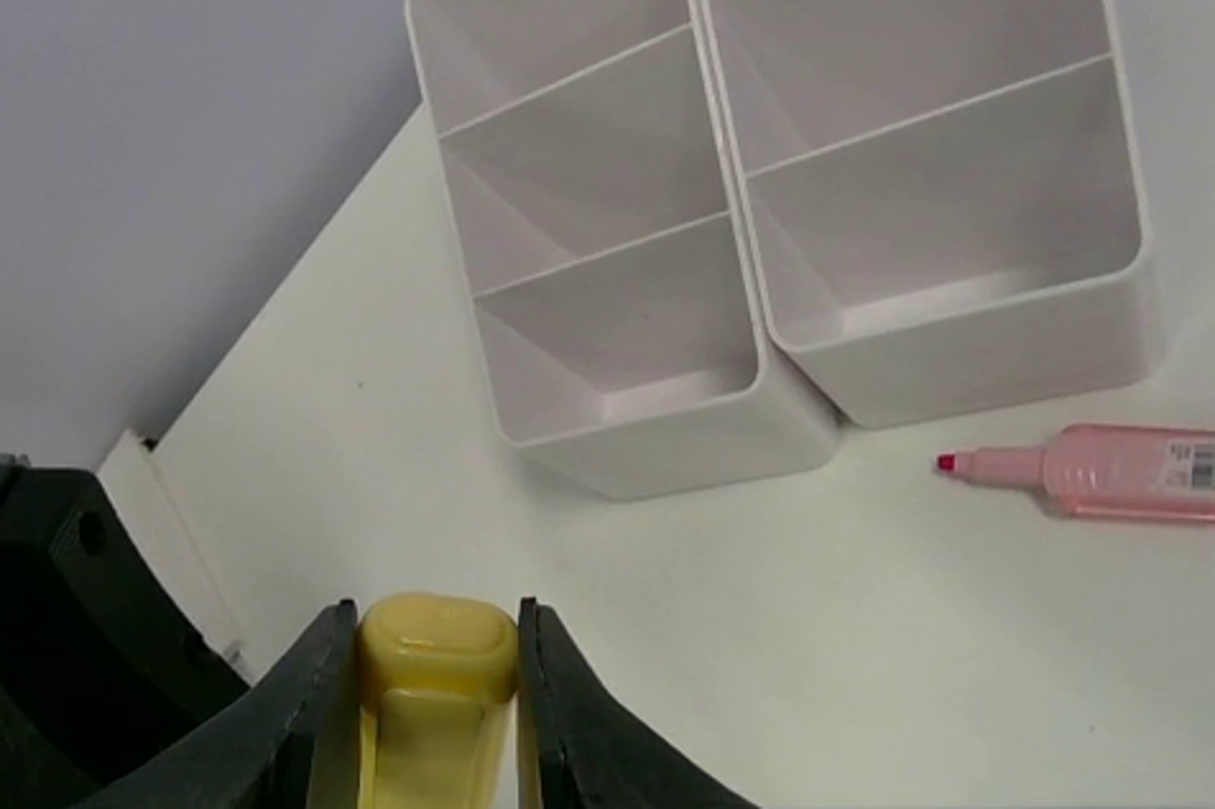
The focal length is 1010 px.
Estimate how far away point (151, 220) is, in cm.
52.3
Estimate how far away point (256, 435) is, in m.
0.53
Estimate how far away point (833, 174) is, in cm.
28.0
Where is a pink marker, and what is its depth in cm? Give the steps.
Position in the image: (1096, 468)
Edge pixels: (1112, 517), (1117, 428)
Size in pixels = √((1117 − 1112)² + (517 − 428)²) = 89 px
Actual size ≈ 2.5 cm
Depth = focal length × actual size ÷ size in pixels = 1010 × 2.5 ÷ 89 = 28.4 cm
